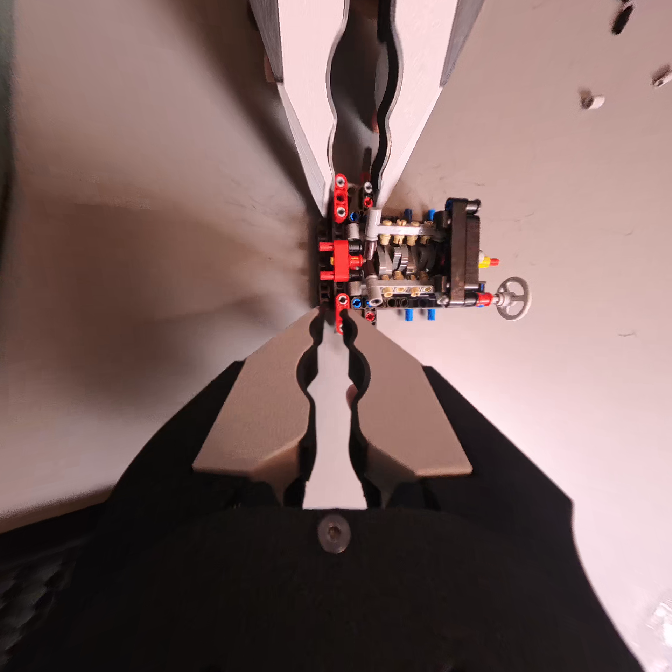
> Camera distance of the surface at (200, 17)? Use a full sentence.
The surface at (200, 17) lies at roughly 16 centimeters from the camera.
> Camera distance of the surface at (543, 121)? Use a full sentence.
The surface at (543, 121) lies at roughly 19 centimeters from the camera.
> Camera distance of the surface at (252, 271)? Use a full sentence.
The surface at (252, 271) lies at roughly 18 centimeters from the camera.
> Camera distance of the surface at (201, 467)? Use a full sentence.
The surface at (201, 467) lies at roughly 6 centimeters from the camera.
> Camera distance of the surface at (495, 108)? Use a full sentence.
The surface at (495, 108) lies at roughly 19 centimeters from the camera.
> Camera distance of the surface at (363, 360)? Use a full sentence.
The surface at (363, 360) lies at roughly 10 centimeters from the camera.
